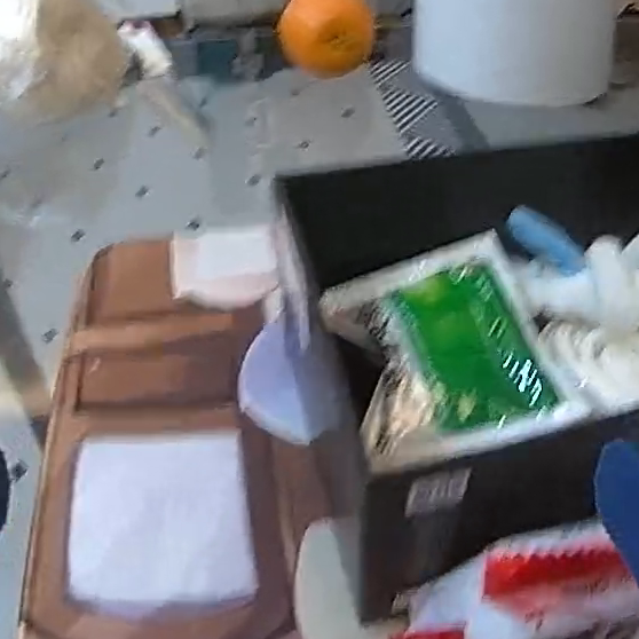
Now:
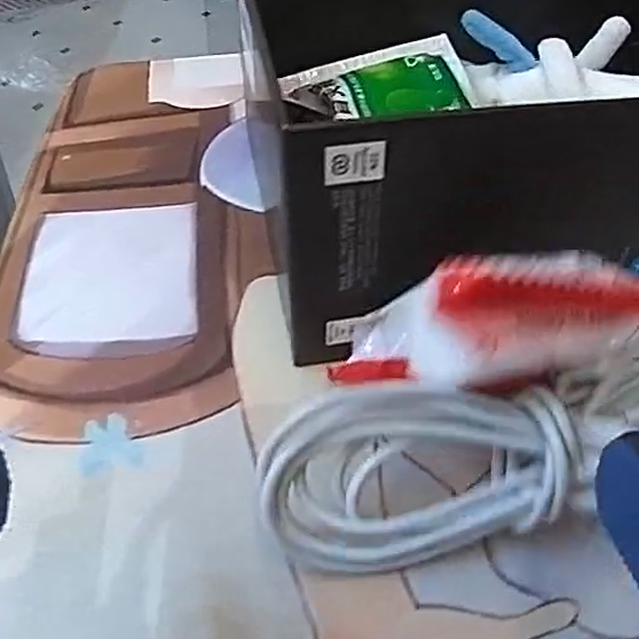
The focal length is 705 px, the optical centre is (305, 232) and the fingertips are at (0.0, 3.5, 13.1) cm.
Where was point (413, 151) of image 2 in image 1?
[491, 474]
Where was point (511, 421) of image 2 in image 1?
out of view
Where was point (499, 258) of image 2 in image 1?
[545, 535]
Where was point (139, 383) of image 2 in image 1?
out of view
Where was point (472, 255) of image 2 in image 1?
[520, 535]
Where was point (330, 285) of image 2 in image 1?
[398, 573]
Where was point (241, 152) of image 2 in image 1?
[280, 368]
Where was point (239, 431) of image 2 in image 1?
out of view
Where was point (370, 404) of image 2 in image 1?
out of view
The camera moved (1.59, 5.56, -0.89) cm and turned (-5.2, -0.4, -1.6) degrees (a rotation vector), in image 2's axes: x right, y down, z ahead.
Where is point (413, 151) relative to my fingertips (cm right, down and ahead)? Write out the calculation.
Same point in image 1: (491, 474)
Lens distortion: noticeable, but triangulation still works here
With the camera's turn undone = (491, 474) rotated by (5.2, 0.4, 1.6) degrees = (485, 410)
Shift in y = 410 - 151 = 259 px
Pixels from centre = 410 - 232 = 178 px
Depth = (focal length * move down - pixels from centre * move ahead) / shift = (705 * 5.56 - 178 * (-0.89)) / 259 = (3919.8 - (-158.42)) / 259 = 4078.22 / 259 = 15.7 cm
Right of the camera = (x - centre x) * depth / focal length = (413 - 305) * 15.7 / 705 = 2.4 cm
Down from the camera = (y - centre y) * depth / focal length = (151 - 232) * 15.7 / 705 = -1.8 cm
Offset = (right, down, depth) - fingertips = (2.4, -1.8, 15.7) - (0.0, 3.5, 13.1) = (2.4, -5.3, 2.6) cm
Is that point where the fingertips would close? no
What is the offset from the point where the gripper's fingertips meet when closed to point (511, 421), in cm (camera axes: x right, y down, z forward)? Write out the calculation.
Same point in image 1: out of view, so can't triangulate
Depth by eye: about 13.8 cm
Right of the camera: about 4.3 cm
Down from the camera: about 3.9 cm
Offset = (right, down, depth) - fingertips = (4.3, 3.9, 13.8) - (0.0, 3.5, 13.1) = (4.3, 0.4, 0.7) cm
Is that point where the fingertips would close? maybe
